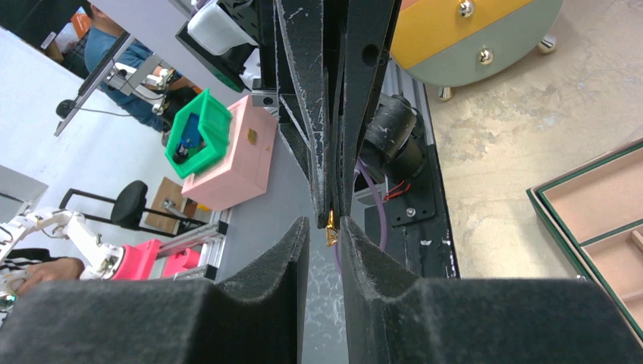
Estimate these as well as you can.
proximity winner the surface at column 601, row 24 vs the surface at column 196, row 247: the surface at column 601, row 24
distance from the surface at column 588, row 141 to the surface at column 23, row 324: 49.2cm
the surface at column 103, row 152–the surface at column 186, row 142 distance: 241.5cm
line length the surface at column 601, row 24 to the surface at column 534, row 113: 15.3cm
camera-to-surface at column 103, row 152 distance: 260.3cm
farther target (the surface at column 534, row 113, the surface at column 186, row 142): the surface at column 186, row 142
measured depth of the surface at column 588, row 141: 38.4cm
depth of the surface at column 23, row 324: 3.1cm
